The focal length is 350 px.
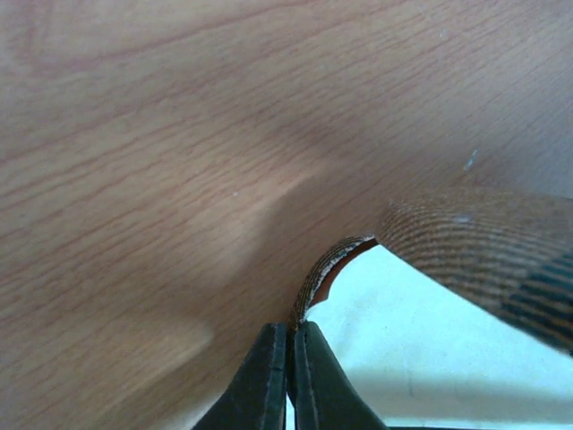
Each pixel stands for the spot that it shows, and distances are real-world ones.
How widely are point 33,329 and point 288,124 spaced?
7.9 centimetres

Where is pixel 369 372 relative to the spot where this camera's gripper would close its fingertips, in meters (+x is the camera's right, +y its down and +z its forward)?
(0.026, 0.015, 0.015)

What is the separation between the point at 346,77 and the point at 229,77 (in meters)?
0.036

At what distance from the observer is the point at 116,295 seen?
8.2 centimetres

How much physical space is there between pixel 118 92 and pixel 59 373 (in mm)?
65

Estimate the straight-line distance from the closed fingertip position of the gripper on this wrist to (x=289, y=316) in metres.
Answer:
0.008

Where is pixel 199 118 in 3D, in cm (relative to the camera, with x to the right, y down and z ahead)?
(-2.1, -2.5, 8.8)

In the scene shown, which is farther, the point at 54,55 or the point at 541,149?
the point at 541,149

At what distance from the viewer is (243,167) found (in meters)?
0.093

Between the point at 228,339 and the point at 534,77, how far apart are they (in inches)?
5.97

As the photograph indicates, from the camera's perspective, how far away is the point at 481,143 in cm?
12.8

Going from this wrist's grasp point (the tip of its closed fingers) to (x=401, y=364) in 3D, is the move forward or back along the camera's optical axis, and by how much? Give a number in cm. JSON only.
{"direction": "forward", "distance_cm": 1.9}

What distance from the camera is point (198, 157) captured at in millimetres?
88

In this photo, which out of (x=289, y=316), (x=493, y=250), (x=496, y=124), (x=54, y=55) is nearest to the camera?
(x=493, y=250)

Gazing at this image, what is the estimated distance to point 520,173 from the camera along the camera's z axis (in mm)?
137

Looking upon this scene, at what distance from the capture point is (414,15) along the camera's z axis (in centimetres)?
11.3

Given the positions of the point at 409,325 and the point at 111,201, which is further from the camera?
the point at 409,325

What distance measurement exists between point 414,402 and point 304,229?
2.83 inches

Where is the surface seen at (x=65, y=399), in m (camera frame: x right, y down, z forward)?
(-0.050, 0.042, 0.079)

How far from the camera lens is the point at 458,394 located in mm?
123

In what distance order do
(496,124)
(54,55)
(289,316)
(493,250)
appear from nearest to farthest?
(493,250)
(54,55)
(289,316)
(496,124)

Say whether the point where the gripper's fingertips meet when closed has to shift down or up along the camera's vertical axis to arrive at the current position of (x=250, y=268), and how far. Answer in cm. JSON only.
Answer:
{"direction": "up", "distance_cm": 2.1}

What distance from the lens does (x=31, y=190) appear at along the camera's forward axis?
75 mm

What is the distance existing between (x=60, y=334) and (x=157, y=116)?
5.5 cm

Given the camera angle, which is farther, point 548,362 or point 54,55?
point 548,362

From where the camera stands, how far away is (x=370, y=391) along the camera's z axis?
11.1 cm

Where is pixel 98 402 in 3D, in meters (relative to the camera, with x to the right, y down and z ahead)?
(-0.044, 0.044, 0.082)
